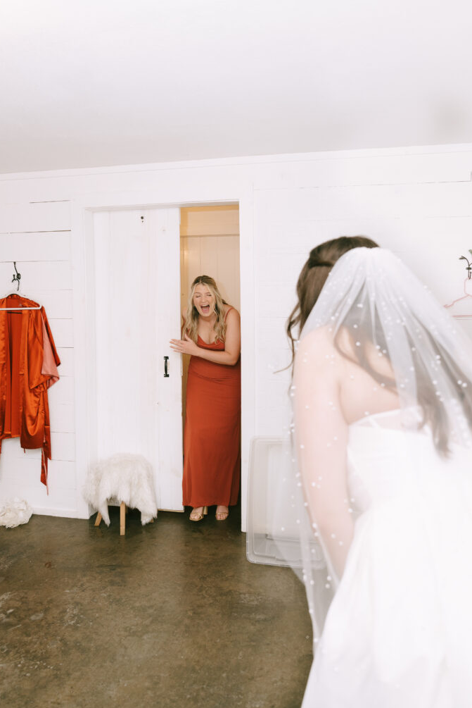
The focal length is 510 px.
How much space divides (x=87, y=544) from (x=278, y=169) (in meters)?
2.56

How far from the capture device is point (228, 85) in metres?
2.17

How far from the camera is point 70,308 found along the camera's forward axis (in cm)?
346

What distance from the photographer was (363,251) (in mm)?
1327

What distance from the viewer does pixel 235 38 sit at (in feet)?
5.88

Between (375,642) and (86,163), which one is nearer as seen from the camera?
(375,642)

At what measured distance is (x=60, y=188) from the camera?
342 centimetres

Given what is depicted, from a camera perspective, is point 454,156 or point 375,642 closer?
point 375,642

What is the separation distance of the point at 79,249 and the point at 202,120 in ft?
4.28

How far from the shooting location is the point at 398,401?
3.96 feet

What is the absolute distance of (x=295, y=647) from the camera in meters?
2.12

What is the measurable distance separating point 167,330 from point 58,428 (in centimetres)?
102

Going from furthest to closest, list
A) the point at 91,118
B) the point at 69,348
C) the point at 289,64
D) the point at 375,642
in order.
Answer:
the point at 69,348, the point at 91,118, the point at 289,64, the point at 375,642

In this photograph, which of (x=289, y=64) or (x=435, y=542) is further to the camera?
(x=289, y=64)

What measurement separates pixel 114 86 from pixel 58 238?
4.91ft

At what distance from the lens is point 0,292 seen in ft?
11.7

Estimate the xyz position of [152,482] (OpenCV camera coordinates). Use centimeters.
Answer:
(-56, 87, 343)

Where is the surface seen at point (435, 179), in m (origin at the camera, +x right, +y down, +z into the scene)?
(1.16, -1.01, 2.98)

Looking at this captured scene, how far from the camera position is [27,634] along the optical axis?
2.23m

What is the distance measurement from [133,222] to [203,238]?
115 centimetres

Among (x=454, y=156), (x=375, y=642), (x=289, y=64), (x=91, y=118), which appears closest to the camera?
(x=375, y=642)

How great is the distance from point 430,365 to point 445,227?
2033mm

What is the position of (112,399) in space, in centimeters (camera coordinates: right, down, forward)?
(-87, 32, 360)
